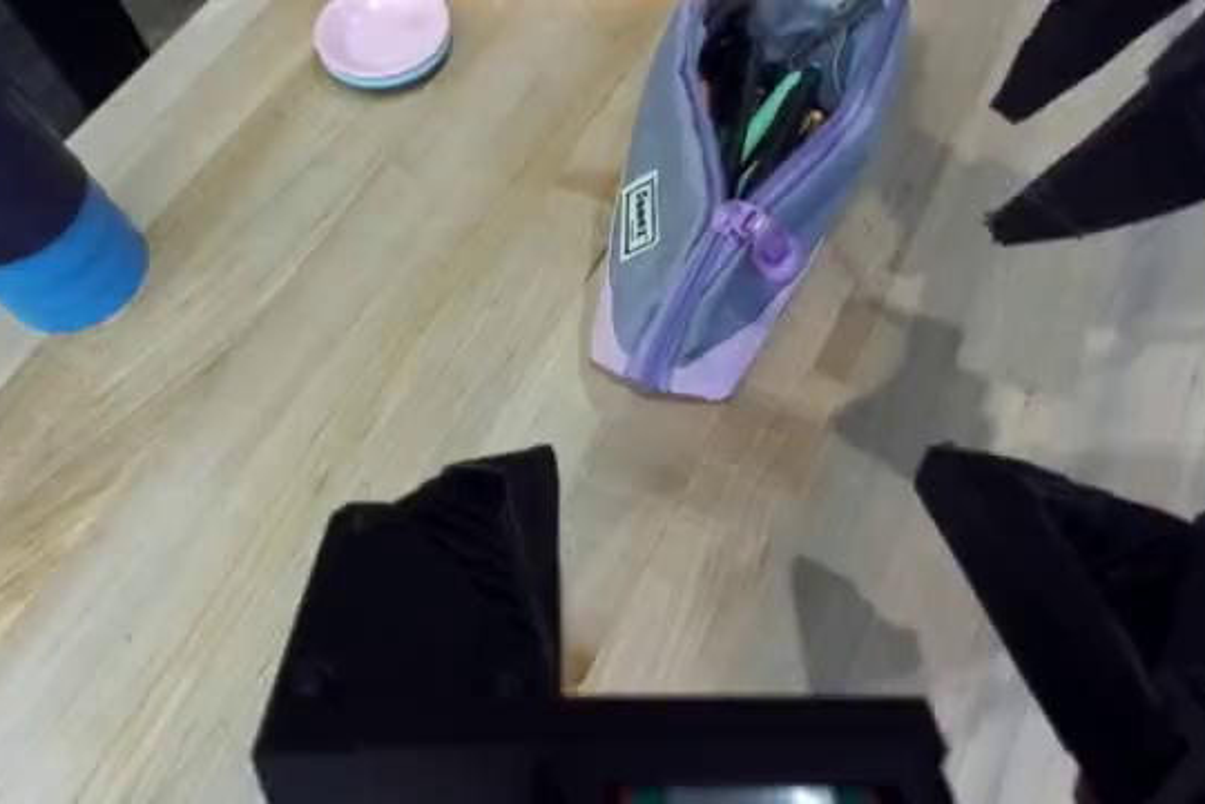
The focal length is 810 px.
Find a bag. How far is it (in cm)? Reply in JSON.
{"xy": [710, 249], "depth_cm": 31.8}
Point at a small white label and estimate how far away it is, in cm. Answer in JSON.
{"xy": [641, 190], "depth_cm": 36.4}
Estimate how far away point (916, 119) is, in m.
0.45
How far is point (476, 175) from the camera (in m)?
0.45
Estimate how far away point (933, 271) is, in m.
0.40
